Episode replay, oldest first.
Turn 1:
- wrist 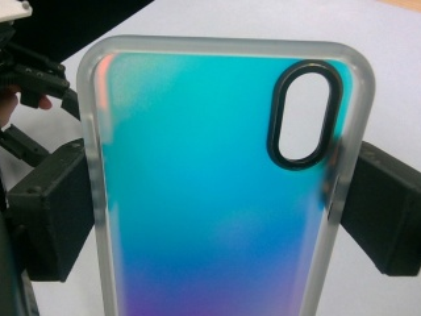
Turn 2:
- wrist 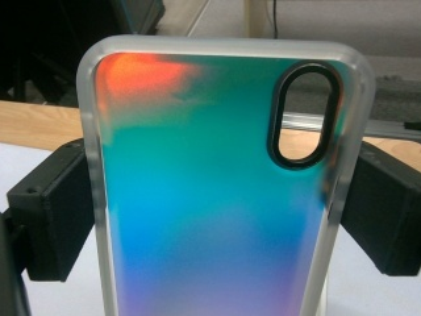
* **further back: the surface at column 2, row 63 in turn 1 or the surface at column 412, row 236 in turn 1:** the surface at column 2, row 63 in turn 1
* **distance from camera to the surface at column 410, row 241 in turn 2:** 7.1cm
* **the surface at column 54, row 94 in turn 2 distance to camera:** 146.5cm
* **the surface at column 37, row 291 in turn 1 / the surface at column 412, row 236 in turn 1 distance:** 30.2cm
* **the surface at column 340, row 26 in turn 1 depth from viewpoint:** 34.9cm
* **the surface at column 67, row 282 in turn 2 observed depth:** 27.1cm
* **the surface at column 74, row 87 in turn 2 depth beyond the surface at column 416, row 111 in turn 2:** 26.5cm
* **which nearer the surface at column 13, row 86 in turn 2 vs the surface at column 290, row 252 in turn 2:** the surface at column 290, row 252 in turn 2
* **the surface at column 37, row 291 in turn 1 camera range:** 25.8cm
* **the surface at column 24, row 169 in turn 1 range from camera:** 34.8cm
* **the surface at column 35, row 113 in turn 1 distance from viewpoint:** 40.4cm
